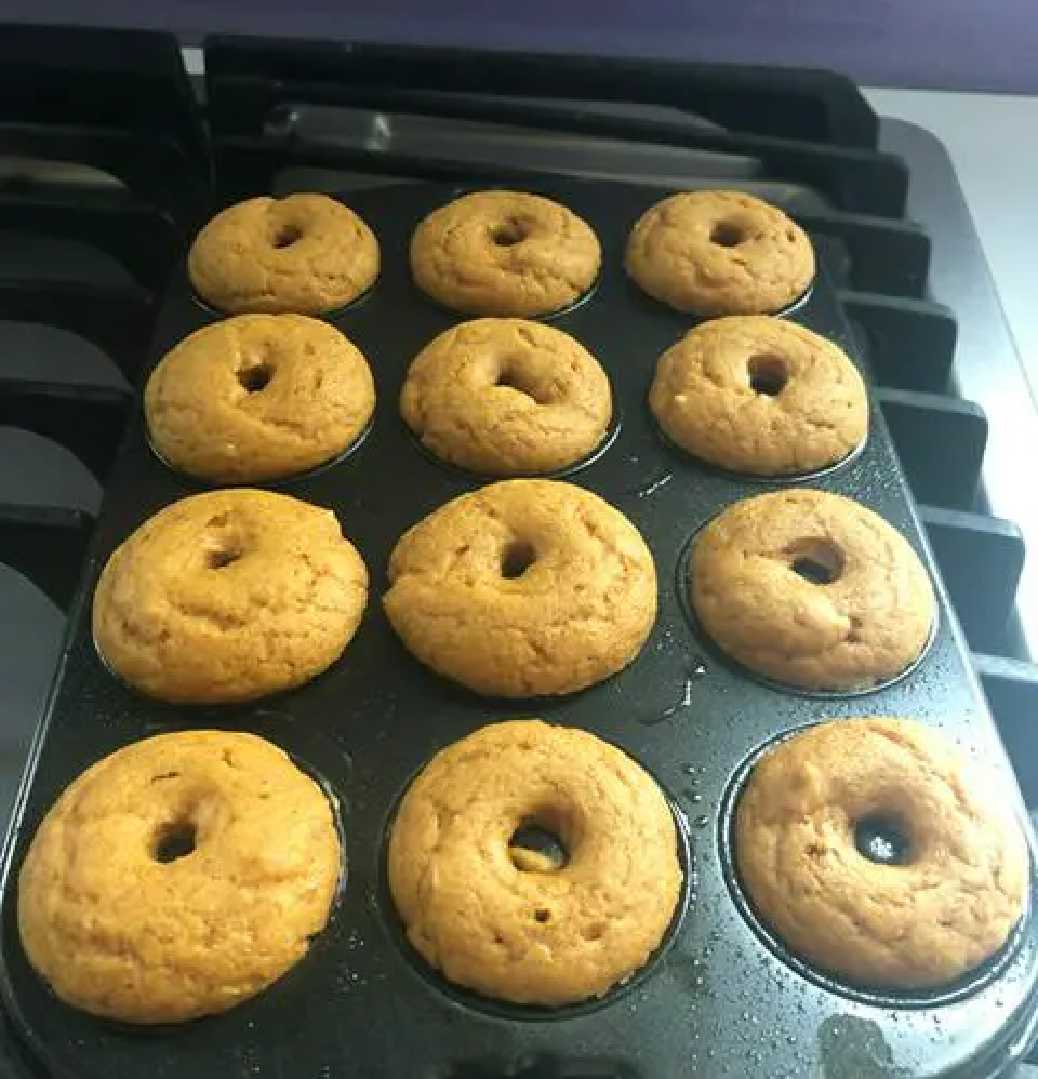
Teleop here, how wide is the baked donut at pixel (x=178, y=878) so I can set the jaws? Approx. 7.6 centimeters
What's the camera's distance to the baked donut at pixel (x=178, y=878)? Approx. 44.7 centimeters
